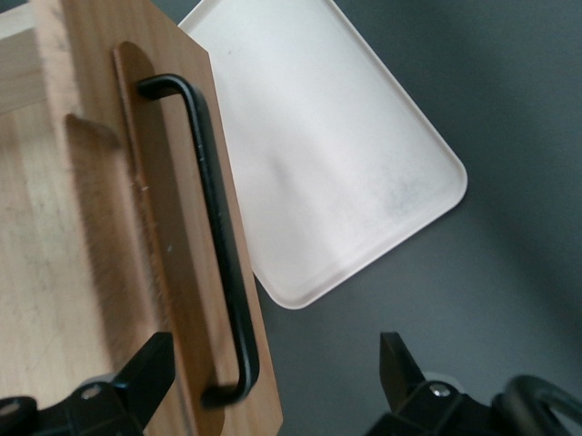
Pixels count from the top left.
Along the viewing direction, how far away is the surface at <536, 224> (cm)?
Its depth is about 36.6 centimetres.
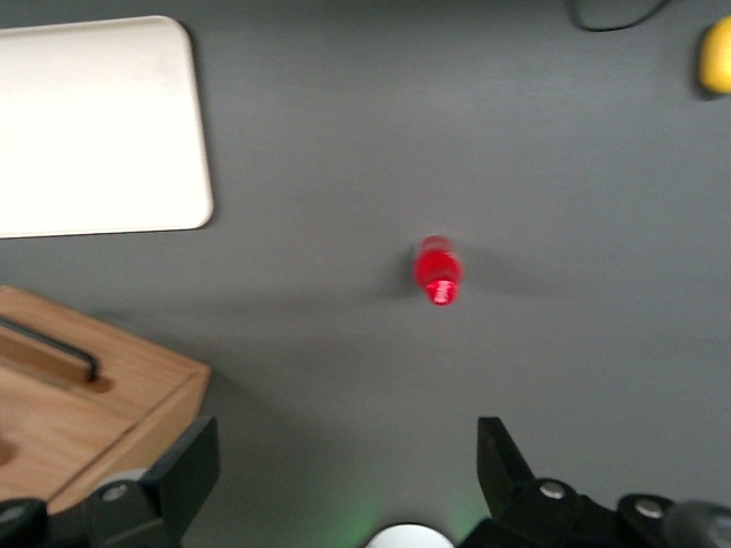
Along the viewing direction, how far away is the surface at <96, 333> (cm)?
Its depth is about 63.9 centimetres.
